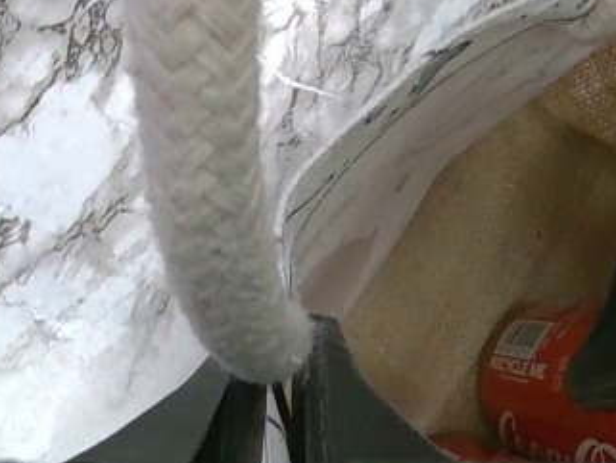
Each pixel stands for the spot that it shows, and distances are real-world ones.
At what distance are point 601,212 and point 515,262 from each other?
0.044 meters

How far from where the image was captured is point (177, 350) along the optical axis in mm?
275

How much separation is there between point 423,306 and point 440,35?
111mm

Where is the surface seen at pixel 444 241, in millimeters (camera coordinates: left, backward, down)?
(-54, -298, 4)

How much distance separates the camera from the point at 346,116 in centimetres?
29.7

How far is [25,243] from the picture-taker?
0.882 feet

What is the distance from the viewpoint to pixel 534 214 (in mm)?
305

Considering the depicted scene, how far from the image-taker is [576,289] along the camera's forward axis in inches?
12.02

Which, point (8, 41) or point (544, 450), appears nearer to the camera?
point (544, 450)

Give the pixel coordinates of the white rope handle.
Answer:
(200,58)

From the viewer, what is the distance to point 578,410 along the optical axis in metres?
0.215

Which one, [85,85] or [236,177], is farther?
[85,85]

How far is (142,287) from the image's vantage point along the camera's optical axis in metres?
0.275

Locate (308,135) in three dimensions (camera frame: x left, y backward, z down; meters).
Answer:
(0.000, -0.293, -0.037)

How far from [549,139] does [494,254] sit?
5.4 centimetres

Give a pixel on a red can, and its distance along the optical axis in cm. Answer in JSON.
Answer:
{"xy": [565, 383], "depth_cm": 20.8}

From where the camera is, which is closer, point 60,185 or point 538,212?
point 60,185

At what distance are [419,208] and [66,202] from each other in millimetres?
134

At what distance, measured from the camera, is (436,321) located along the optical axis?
29.4 centimetres
